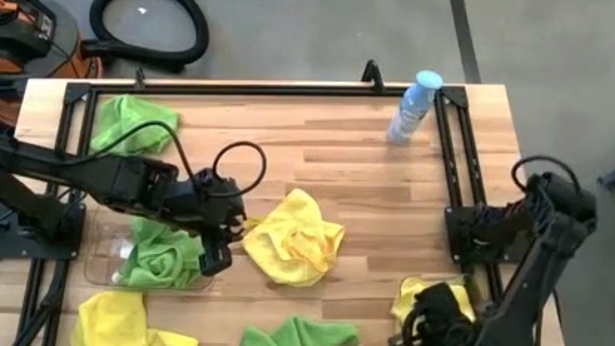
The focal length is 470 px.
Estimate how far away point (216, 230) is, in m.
0.760
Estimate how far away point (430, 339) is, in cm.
73.9
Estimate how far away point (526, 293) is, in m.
0.581
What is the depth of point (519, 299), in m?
0.580
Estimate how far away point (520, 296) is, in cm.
58.0
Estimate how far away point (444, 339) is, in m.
0.685
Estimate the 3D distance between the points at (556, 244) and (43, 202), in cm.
83.4
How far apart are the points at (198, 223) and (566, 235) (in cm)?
50.0
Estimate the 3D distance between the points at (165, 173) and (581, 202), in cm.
57.7
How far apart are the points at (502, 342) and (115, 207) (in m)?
0.516
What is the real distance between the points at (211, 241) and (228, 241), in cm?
2.6
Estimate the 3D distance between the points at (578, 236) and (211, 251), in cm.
49.5
